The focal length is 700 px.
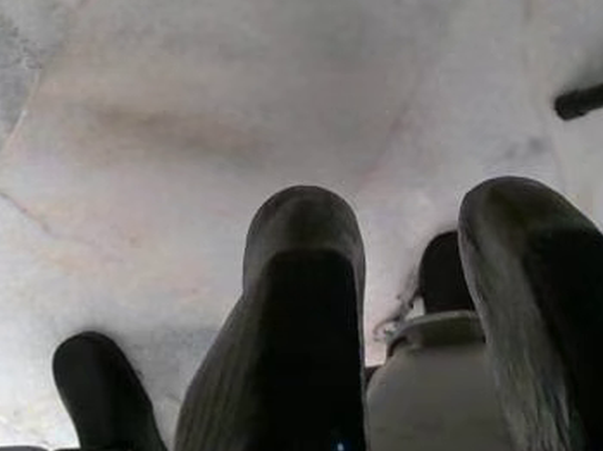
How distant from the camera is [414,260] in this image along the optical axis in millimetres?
648

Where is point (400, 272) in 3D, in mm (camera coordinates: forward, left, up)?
(649, -92, -44)

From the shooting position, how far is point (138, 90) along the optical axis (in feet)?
2.18

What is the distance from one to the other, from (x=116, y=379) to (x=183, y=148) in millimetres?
221

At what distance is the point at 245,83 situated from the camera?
654mm

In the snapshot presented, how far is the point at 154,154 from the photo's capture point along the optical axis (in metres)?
0.66

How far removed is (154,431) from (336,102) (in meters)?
0.35

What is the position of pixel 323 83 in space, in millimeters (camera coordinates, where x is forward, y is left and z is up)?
(648, -19, 133)

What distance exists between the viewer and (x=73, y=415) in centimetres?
66.0

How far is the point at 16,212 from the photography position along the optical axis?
681 mm

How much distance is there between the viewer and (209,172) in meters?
0.66

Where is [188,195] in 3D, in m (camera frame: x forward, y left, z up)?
(0.662, 0.107, 0.028)

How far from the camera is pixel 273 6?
0.65 metres

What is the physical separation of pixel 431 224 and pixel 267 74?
20.8 cm

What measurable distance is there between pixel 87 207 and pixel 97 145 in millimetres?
60

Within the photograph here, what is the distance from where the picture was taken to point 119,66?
0.67 metres

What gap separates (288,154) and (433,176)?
0.449ft

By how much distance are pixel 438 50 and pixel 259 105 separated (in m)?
0.18
